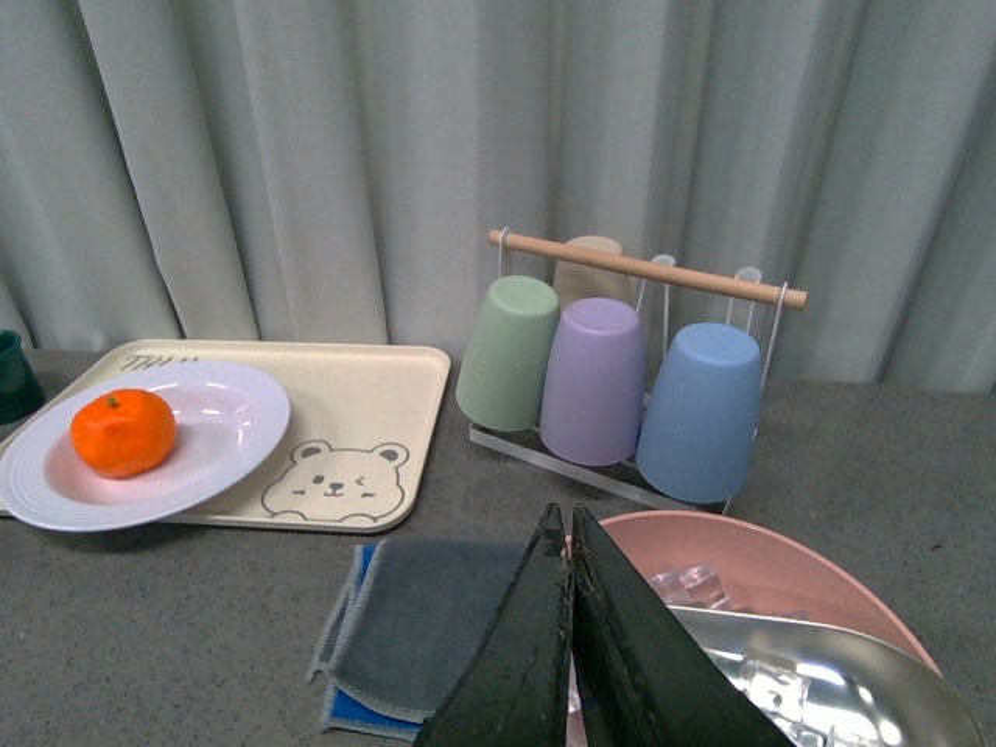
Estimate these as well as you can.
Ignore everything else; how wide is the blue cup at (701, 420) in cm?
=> 7.0
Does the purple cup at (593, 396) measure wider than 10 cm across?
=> no
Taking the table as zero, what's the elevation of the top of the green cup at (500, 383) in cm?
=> 16.2
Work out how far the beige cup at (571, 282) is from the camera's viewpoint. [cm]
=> 54.0
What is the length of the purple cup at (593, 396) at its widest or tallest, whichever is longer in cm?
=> 11.9
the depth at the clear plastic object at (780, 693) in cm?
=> 27.3
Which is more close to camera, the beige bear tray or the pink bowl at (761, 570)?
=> pink bowl
